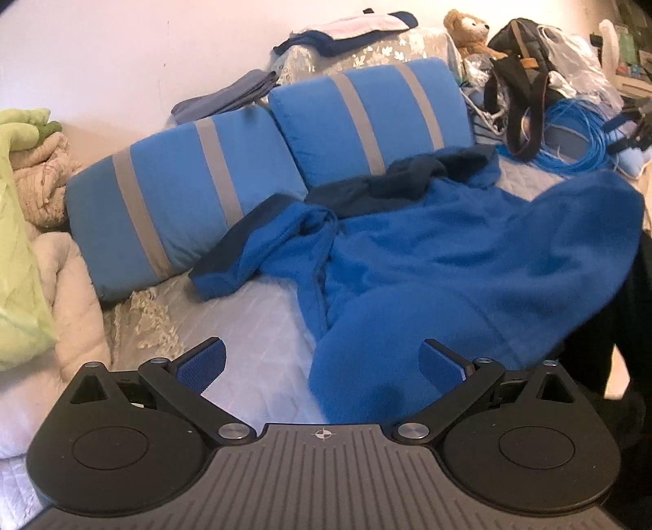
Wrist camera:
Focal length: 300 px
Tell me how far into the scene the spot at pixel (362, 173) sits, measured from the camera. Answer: It's roughly 0.72 m from the lens.
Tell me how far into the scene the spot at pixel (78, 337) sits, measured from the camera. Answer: It's roughly 0.39 m from the lens.
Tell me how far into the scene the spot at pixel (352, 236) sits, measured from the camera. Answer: It's roughly 0.52 m from the lens.
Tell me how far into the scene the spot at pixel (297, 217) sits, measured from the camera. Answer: It's roughly 0.54 m from the lens.
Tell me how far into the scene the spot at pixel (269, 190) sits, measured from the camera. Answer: It's roughly 0.65 m from the lens.
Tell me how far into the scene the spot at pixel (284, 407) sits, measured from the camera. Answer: It's roughly 0.32 m from the lens.
